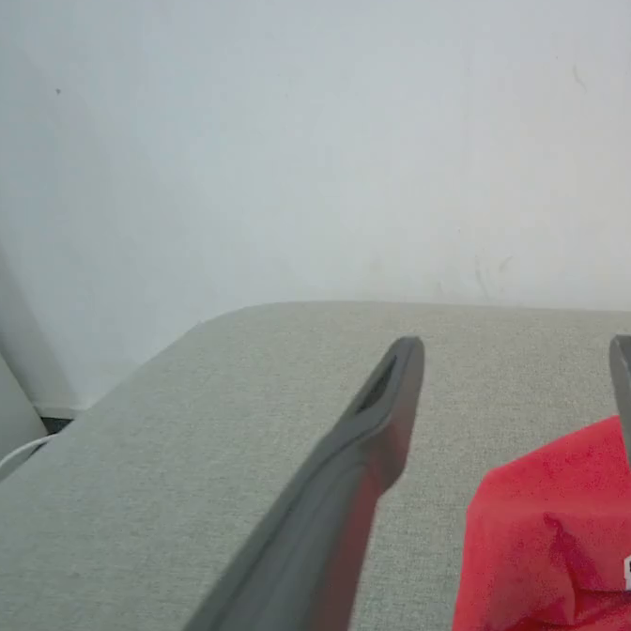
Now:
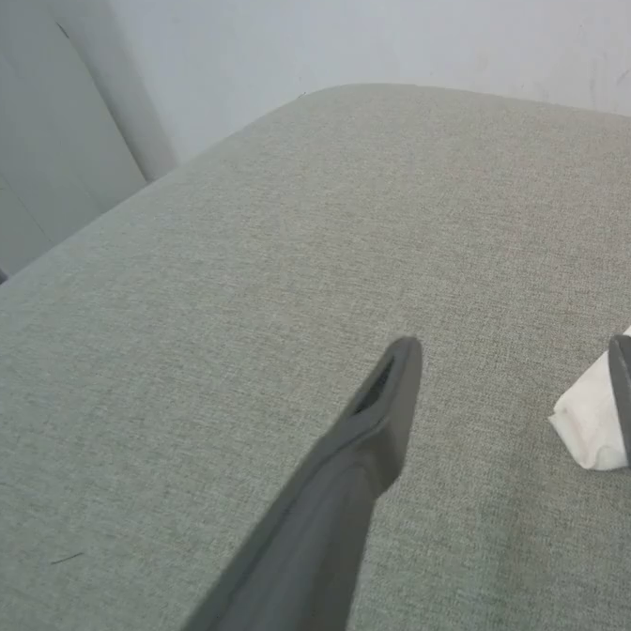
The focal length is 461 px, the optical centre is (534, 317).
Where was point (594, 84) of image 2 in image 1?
[479, 274]
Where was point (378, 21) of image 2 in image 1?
[273, 240]
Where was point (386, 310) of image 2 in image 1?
hidden
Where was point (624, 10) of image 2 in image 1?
[493, 216]
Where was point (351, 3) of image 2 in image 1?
[245, 227]
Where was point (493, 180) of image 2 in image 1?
hidden
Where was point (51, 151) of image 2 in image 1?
out of view
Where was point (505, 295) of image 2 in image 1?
[387, 564]
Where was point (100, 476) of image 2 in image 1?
out of view
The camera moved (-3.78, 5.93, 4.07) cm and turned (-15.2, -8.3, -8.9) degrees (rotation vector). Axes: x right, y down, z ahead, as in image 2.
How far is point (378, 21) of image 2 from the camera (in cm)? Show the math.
Same point in image 1: (273, 240)
Lens distortion: too large to triangulate
Depth ≈ 58.7 cm
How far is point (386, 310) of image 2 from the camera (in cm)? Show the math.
Same point in image 1: hidden, so can't triangulate
Depth ≈ 21.4 cm
